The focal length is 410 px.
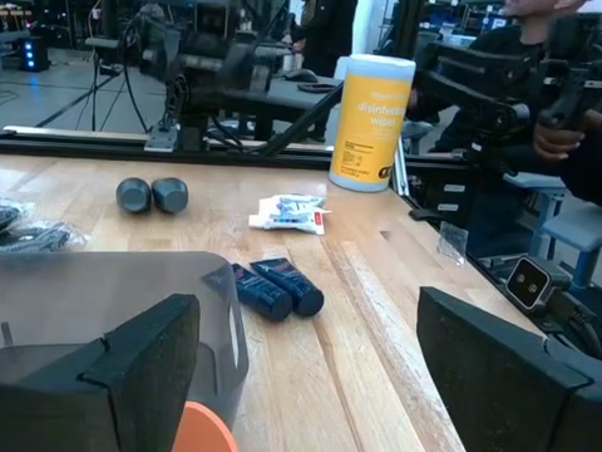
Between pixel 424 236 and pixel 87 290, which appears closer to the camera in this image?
pixel 87 290

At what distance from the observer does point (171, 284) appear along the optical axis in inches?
12.24

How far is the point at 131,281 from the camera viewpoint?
0.303 m

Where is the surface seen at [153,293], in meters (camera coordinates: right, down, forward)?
(-0.116, 0.053, 0.311)

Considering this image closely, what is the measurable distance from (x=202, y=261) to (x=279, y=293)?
0.088m

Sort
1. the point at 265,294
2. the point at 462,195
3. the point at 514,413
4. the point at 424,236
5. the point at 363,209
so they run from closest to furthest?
the point at 514,413
the point at 265,294
the point at 424,236
the point at 363,209
the point at 462,195

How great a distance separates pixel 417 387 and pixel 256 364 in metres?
0.128

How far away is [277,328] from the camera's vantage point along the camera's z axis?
1.196 feet

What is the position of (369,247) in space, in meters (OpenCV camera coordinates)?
(0.086, 0.028, 0.525)

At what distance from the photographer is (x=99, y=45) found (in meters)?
1.182

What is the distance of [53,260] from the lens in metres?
0.280

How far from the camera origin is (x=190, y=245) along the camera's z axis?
1.546ft

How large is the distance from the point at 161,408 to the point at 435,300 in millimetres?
65

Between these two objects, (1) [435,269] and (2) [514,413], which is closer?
(2) [514,413]

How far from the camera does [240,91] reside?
1.798ft

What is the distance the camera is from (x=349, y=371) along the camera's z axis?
0.332m

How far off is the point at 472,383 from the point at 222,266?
236 millimetres
